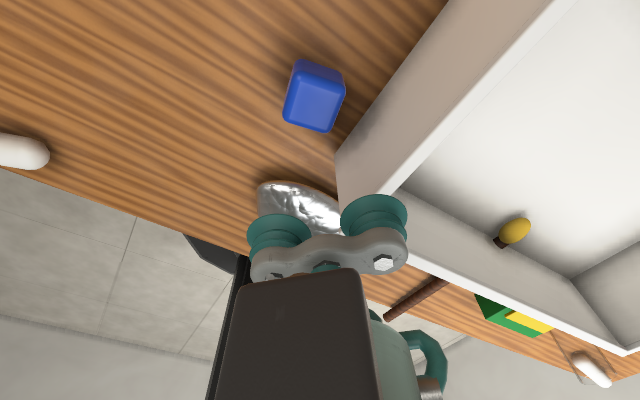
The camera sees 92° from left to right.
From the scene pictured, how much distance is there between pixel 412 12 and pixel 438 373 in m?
0.289

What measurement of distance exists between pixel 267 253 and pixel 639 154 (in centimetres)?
47.0

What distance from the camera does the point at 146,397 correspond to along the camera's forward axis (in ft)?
6.619

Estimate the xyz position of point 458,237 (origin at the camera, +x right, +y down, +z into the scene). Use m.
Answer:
(0.172, 0.047, 0.384)

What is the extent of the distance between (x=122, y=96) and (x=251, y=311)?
0.336 m

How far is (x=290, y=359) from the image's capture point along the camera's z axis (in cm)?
6.1

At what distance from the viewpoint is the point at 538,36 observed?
0.171m

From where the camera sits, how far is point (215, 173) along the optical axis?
14.94 inches

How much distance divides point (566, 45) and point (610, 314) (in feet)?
1.341

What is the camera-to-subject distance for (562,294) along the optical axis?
450 millimetres

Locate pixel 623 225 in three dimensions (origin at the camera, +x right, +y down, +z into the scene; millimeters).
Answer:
(434, 36, 442)

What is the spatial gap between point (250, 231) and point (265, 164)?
0.231 m

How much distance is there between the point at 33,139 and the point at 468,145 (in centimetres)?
48.1

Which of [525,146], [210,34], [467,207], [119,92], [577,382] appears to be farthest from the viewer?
[577,382]

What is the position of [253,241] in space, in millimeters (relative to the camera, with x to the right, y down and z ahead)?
(-32, 20, 148)

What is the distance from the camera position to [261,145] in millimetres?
357

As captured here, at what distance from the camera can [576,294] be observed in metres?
0.487

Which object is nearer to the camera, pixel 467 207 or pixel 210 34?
pixel 210 34

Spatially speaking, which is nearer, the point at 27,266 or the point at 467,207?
the point at 467,207

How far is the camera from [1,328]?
6.132 feet

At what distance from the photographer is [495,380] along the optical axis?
1.939 meters

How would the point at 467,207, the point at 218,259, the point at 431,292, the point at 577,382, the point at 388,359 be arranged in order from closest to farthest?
1. the point at 388,359
2. the point at 467,207
3. the point at 431,292
4. the point at 218,259
5. the point at 577,382

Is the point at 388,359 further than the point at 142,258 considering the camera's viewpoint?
No
